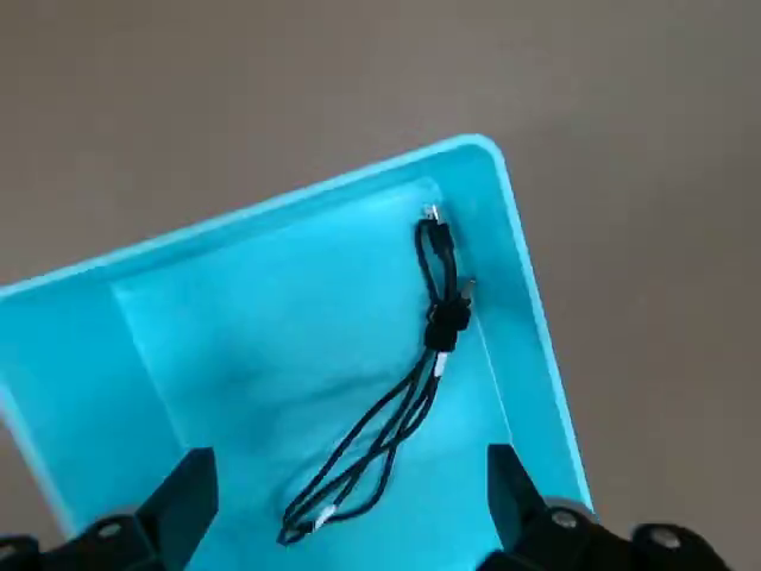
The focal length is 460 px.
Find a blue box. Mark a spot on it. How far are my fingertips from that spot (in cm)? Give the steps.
Where the fingertips would meet: pixel (356, 448), depth ≈ 15.6 cm
Blue box: pixel (241, 333), depth ≈ 31.3 cm
Forward = object depth − fingertip depth = 31.3 − 15.6 = 15.7 cm
Right of the fingertips ≈ -8.7 cm
Down from the fingertips ≈ -2.3 cm
Distance = √(forward² + right² + down²) = √(15.7² + (-8.7)² + (-2.3)²) = 18.1 cm
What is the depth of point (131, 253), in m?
0.201
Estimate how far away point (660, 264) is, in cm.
32.3
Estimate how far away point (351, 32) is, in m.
0.286
